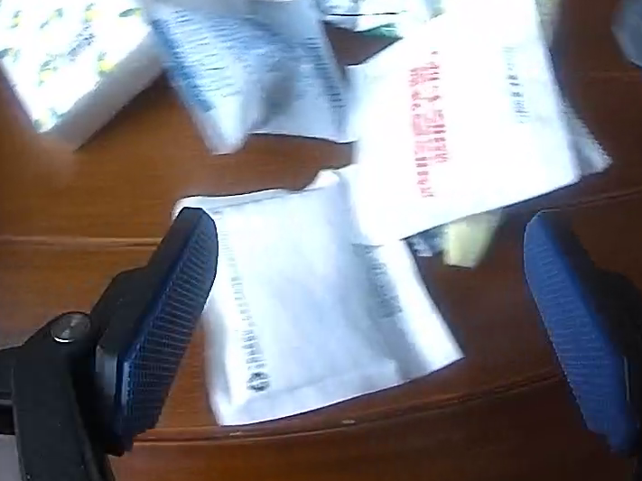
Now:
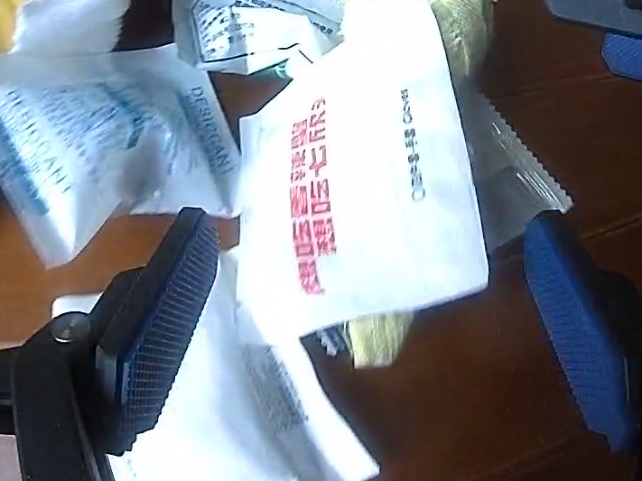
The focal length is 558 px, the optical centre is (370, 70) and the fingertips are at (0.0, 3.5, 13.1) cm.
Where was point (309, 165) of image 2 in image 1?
[425, 98]
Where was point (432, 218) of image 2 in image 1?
[536, 135]
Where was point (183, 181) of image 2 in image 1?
[309, 107]
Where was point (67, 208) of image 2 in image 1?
[231, 109]
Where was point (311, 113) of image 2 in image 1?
[428, 60]
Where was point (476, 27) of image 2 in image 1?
[555, 11]
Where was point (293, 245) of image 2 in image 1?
[414, 157]
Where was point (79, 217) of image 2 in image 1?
[241, 117]
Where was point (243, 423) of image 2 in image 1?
[351, 306]
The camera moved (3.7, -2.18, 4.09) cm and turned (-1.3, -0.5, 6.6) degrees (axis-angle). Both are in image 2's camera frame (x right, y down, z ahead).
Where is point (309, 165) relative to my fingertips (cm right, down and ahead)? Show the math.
Same point in image 1: (425, 98)
Lens distortion: small
Corrected for the turn = (425, 98) rotated by (1.3, 0.5, -6.6) degrees = (432, 79)
Shift in x = 432 - 309 = 123 px
Pixels from centre = 432 - 370 = 62 px
Depth = (focal length · move right - pixels from centre · move ahead) / shift = (558 · 3.7 - 62 · 4.09) / 123 = (2064.6 - 253.58) / 123 = 1811.02 / 123 = 14.7 cm
Right of the camera = (x - centre x) · depth / focal length = (309 - 370) · 14.7 / 558 = -1.6 cm
Down from the camera = (y - centre y) · depth / focal length = (165 - 70) · 14.7 / 558 = 2.5 cm
From the fingertips = (right, down, depth) - fingertips = (-1.6, 2.5, 14.7) - (0.0, 3.5, 13.1) = (-1.6, -1.0, 1.6) cm
Would the fingertips close on that exact spot? no
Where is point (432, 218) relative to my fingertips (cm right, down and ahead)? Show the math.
Same point in image 1: (536, 135)
Lens distortion: small
Corrected for the turn = (536, 135) rotated by (1.3, 0.5, -6.6) degrees = (547, 103)
Shift in x = 547 - 432 = 115 px
Pixels from centre = 547 - 370 = 177 px
Depth = (focal length · move right - pixels from centre · move ahead) / shift = (558 · 3.7 - 177 · 4.09) / 115 = (2064.6 - 723.93) / 115 = 1340.67 / 115 = 11.7 cm
Right of the camera = (x - centre x) · depth / focal length = (432 - 370) · 11.7 / 558 = 1.3 cm
Down from the camera = (y - centre y) · depth / focal length = (218 - 70) · 11.7 / 558 = 3.1 cm
From the fingertips = (right, down, depth) - fingertips = (1.3, 3.1, 11.7) - (0.0, 3.5, 13.1) = (1.3, -0.4, -1.4) cm
Would the fingertips close on that exact spot? yes
